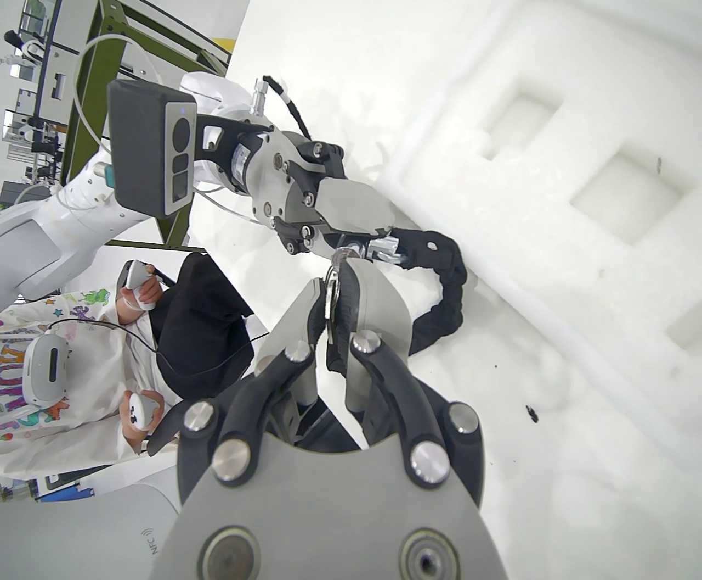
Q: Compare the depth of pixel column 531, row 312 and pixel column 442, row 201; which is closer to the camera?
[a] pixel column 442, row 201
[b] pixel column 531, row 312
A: [b]
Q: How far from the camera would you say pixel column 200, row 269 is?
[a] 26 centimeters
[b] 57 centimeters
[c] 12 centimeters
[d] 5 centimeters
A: [b]
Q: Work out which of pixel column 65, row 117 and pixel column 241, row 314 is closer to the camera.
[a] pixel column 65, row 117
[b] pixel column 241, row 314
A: [b]
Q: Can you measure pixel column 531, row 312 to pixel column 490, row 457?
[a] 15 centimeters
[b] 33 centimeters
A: [a]
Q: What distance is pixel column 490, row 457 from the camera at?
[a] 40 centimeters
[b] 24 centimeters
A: [b]
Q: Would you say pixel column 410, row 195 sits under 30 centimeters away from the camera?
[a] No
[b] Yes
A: [b]
